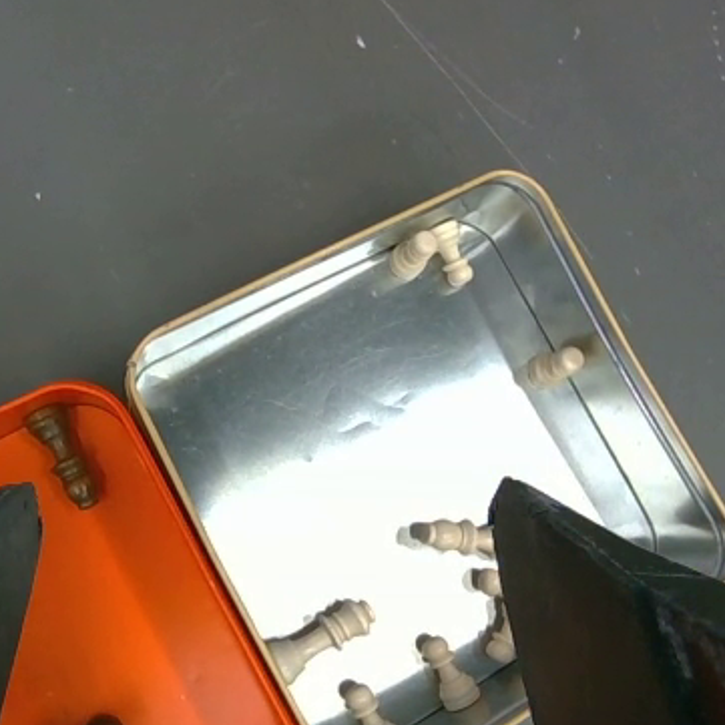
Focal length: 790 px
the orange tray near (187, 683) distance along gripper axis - 32 mm
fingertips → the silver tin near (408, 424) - 201 mm
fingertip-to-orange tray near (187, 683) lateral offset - Left by 29 mm
